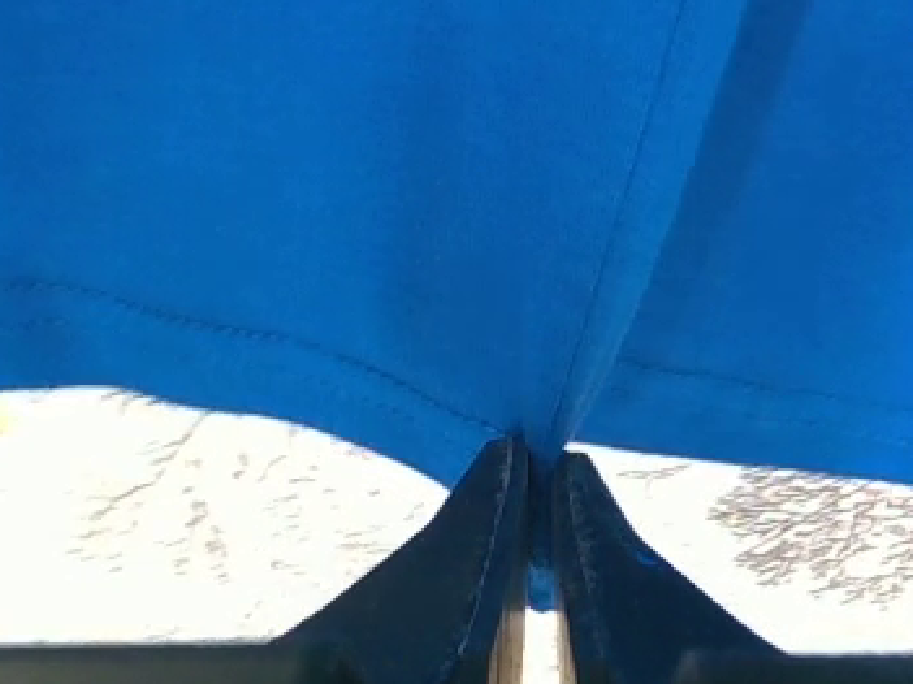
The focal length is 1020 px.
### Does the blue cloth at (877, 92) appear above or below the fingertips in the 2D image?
above

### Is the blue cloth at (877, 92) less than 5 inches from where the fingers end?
yes

